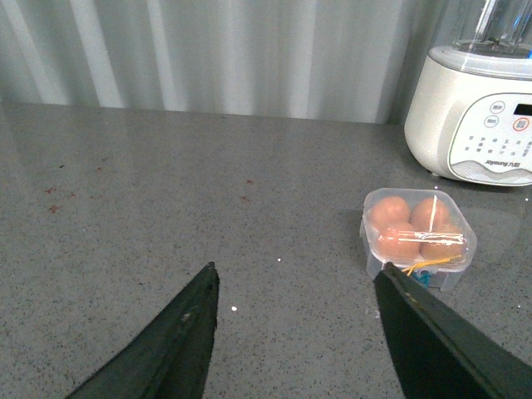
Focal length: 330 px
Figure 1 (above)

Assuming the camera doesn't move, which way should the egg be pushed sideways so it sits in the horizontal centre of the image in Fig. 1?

left

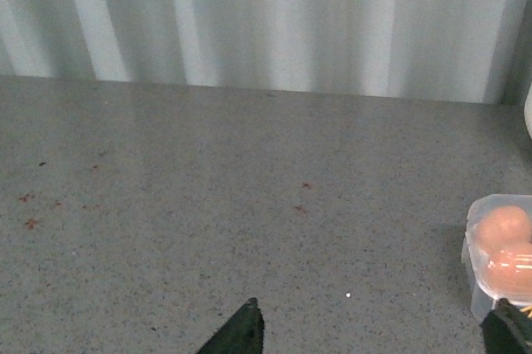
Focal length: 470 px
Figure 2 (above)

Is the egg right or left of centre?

right

